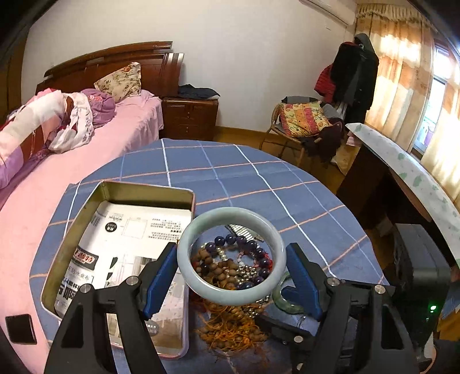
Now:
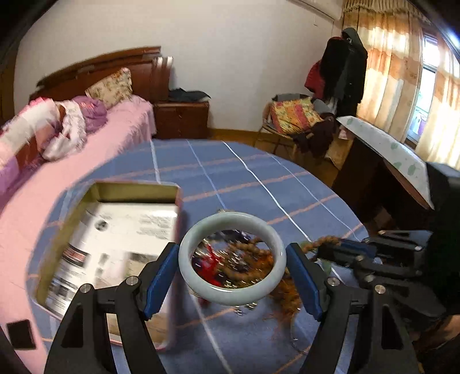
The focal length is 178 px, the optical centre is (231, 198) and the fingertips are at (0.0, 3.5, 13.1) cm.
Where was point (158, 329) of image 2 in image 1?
[170, 336]
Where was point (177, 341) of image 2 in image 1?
[189, 348]
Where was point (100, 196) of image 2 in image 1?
[110, 196]
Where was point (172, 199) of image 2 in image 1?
[185, 204]
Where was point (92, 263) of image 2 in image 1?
[101, 266]
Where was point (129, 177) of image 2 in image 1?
[140, 178]
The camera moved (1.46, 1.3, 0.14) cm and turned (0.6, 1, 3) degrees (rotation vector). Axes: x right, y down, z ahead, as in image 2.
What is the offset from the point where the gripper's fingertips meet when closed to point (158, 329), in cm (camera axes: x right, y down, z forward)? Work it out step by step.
Same point in image 1: (170, 336)
Lens distortion: too large to triangulate
Estimated depth ≈ 12.3 cm
Right of the camera ≈ -6.9 cm
Down from the camera ≈ 12.3 cm
From the fingertips = (right, down, depth) - fingertips = (-6.9, 12.3, 12.3) - (0.0, 3.5, 13.1) = (-6.9, 8.8, -0.8) cm
Would closing now pinch that exact spot? no
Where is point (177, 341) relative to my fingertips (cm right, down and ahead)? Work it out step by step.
Same point in image 1: (189, 348)
Lens distortion: too large to triangulate
Estimated depth ≈ 12.2 cm
Right of the camera ≈ -5.1 cm
Down from the camera ≈ 13.5 cm
From the fingertips = (right, down, depth) - fingertips = (-5.1, 13.5, 12.2) - (0.0, 3.5, 13.1) = (-5.1, 10.0, -0.9) cm
Would closing now pinch that exact spot? no
